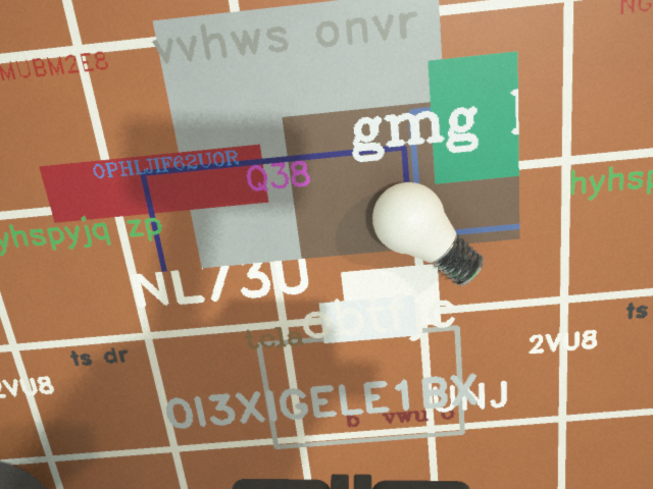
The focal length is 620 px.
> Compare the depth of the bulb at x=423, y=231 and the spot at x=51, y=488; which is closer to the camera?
The bulb at x=423, y=231, by the look of it.
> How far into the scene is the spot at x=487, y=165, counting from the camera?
21.3cm, roughly.
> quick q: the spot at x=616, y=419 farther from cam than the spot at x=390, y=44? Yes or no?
Yes
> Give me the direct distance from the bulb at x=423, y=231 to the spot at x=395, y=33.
approx 6.5cm
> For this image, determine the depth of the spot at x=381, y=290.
Roughly 23.1cm from the viewpoint.
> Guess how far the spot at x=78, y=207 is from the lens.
I'd say 22.6cm.
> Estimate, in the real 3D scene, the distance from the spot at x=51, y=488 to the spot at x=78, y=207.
Approximately 12.8cm.
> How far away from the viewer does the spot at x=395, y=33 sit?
Close to 20.0cm.
